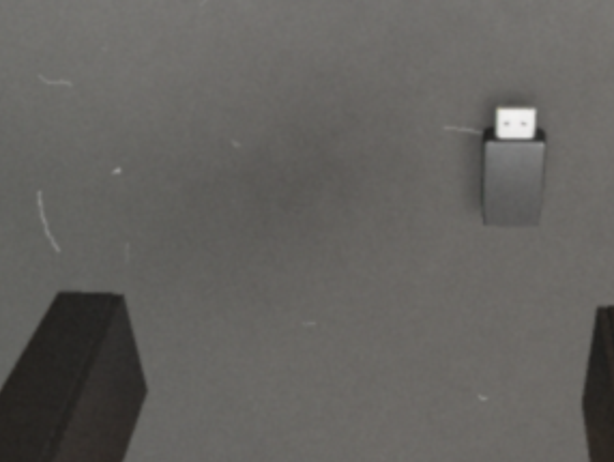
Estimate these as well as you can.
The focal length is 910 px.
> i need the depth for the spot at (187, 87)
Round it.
20cm or so.
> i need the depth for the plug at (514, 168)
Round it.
19cm or so.
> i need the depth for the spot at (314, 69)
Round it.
19cm or so.
